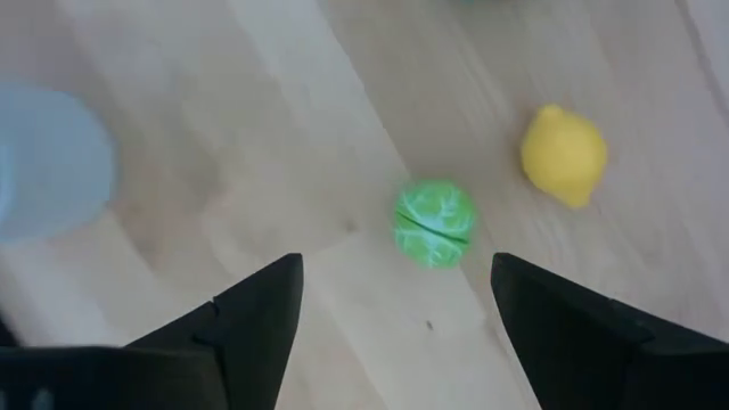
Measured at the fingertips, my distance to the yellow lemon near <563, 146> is 0.14 meters.
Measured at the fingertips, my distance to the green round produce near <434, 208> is 0.10 meters.
